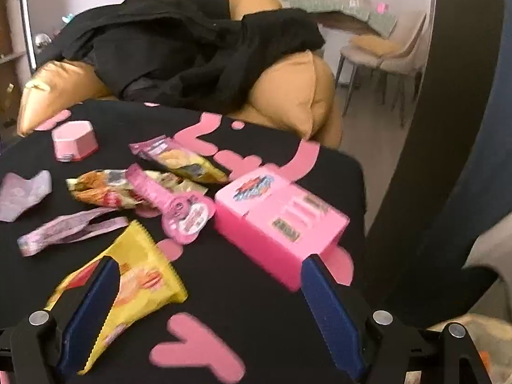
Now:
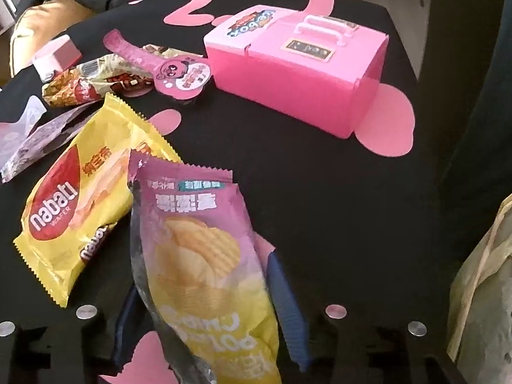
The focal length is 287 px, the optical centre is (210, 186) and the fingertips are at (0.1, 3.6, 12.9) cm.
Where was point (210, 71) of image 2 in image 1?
[208, 215]
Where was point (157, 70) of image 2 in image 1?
[167, 207]
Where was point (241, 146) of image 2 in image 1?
[225, 285]
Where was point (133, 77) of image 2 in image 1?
[148, 202]
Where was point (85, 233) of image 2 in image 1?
[106, 326]
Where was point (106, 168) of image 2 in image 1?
[124, 279]
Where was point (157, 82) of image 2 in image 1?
[165, 219]
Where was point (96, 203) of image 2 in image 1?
[116, 305]
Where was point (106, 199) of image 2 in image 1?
[124, 304]
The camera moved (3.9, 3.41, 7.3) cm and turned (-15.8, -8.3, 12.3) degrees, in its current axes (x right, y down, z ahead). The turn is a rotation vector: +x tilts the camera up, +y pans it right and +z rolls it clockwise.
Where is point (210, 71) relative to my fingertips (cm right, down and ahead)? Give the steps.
Same point in image 1: (208, 215)
Lens distortion: too large to triangulate
Depth by eye: about 20.4 cm
Right of the camera: about 0.0 cm
Down from the camera: about -8.6 cm
Offset = (right, down, depth) - fingertips = (0.0, -8.6, 20.4) - (0.1, 3.6, 12.9) = (-0.1, -12.2, 7.5) cm
Between the fingers? no
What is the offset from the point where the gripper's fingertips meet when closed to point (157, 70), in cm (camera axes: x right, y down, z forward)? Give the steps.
Same point in image 1: (167, 207)
Lens distortion: too large to triangulate
Depth by eye: about 20.6 cm
Right of the camera: about -4.0 cm
Down from the camera: about -8.9 cm
Offset = (right, down, depth) - fingertips = (-4.0, -8.9, 20.6) - (0.1, 3.6, 12.9) = (-4.1, -12.5, 7.7) cm
Between the fingers? no
